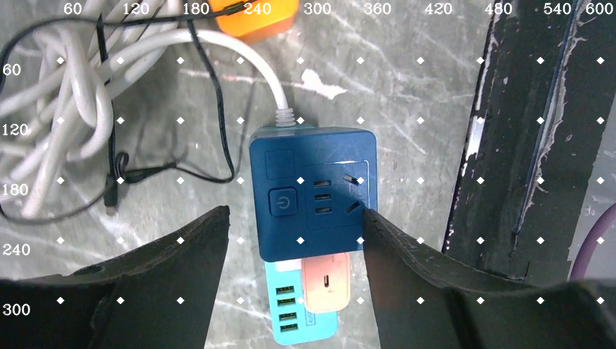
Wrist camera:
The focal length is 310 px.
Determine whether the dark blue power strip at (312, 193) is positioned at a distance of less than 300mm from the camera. Yes.
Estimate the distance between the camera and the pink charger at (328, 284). ~179mm.
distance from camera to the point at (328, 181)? ~144mm.
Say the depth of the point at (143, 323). ~72mm.
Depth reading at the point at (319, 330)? ~220mm.
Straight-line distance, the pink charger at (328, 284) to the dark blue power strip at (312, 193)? ~66mm.
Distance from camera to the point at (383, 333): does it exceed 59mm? Yes.
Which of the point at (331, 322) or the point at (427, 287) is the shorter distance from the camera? The point at (427, 287).
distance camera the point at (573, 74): ~243mm.
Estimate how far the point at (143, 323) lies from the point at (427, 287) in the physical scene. ~65mm.
